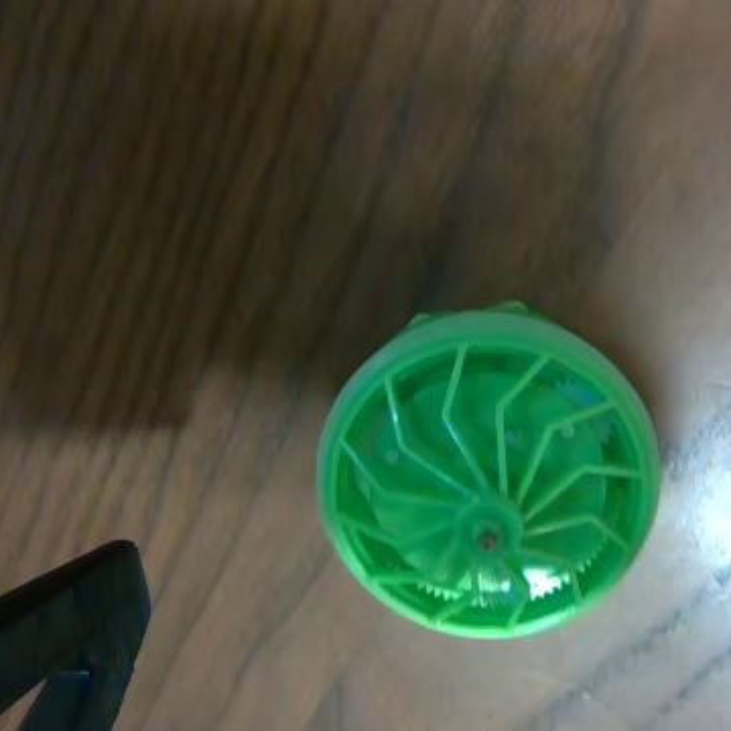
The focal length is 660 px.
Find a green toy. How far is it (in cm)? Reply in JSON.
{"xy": [488, 453], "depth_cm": 9.4}
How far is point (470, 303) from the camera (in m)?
0.115
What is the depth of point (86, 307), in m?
0.118
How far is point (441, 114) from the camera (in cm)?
10.7
